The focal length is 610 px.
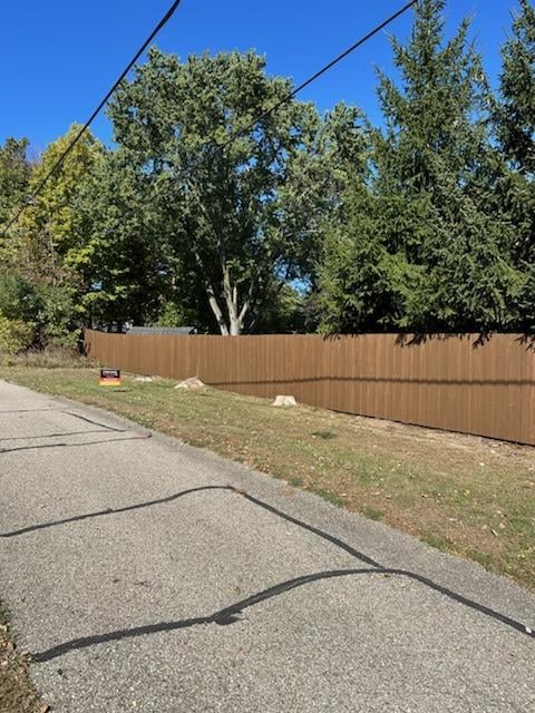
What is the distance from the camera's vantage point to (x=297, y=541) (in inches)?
181

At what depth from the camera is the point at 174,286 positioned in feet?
126

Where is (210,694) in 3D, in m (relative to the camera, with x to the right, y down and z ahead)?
(-0.25, 1.47, 2.64)

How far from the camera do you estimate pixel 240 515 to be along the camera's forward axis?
5.25 metres

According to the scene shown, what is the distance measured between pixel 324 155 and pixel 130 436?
23462mm

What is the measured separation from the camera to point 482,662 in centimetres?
297

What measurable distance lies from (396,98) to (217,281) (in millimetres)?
21100

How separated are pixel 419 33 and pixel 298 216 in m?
15.7

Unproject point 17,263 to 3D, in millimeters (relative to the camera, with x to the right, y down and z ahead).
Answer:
(-11832, -4401, 28766)

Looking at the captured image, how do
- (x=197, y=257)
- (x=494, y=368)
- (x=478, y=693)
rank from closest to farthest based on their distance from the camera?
(x=478, y=693) → (x=494, y=368) → (x=197, y=257)

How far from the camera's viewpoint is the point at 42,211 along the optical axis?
32938 millimetres

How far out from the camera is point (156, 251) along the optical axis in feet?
110

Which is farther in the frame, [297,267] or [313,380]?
[297,267]

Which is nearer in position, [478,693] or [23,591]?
[478,693]

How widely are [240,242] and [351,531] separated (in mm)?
27786

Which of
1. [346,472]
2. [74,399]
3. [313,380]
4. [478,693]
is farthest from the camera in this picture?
[313,380]

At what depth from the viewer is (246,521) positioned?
5066 millimetres

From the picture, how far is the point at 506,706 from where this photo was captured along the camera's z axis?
262 centimetres

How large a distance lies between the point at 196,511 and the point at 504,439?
771cm

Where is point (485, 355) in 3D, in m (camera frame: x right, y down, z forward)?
(4.11, -0.01, 11.48)

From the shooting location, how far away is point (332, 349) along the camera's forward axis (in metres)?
15.8

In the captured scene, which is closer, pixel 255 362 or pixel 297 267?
pixel 255 362

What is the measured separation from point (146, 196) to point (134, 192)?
2.02ft
